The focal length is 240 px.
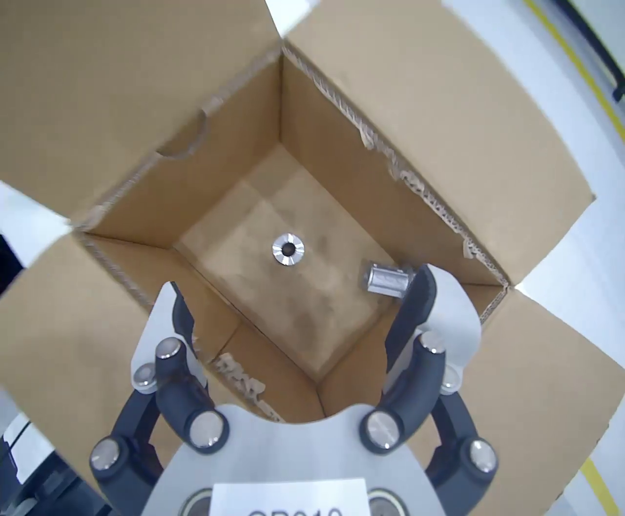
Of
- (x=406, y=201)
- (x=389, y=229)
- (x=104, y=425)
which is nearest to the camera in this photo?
(x=104, y=425)

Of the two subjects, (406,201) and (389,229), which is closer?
(406,201)

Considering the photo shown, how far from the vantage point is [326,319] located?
0.346 m

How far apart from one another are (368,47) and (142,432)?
28.6 centimetres

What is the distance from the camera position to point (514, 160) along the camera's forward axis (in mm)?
197

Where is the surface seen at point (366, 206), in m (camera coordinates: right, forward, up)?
(0.077, 0.297, 0.063)

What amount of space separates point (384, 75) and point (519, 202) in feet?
0.543

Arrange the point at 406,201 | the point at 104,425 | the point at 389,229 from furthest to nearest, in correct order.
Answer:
the point at 389,229 > the point at 406,201 > the point at 104,425

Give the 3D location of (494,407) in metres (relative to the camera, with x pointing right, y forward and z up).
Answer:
(0.162, 0.190, -0.127)

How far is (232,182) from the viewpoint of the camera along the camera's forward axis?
1.051ft

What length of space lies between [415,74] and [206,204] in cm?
26.7

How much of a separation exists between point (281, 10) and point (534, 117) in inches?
16.44

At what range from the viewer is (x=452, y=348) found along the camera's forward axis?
7.9cm

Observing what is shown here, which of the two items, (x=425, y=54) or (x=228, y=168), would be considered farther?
(x=228, y=168)

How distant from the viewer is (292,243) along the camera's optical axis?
33.1cm

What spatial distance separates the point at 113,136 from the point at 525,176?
333 millimetres

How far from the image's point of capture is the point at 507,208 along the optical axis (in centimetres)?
20.2

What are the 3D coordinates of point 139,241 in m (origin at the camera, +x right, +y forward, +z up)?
(-0.177, 0.246, 0.017)

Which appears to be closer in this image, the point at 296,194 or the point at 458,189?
the point at 458,189

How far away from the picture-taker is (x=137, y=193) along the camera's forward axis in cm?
18.9

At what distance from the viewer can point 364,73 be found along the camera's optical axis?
19.3 cm

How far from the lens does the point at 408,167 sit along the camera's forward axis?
7.91 inches

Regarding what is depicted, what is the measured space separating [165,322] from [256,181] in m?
0.282
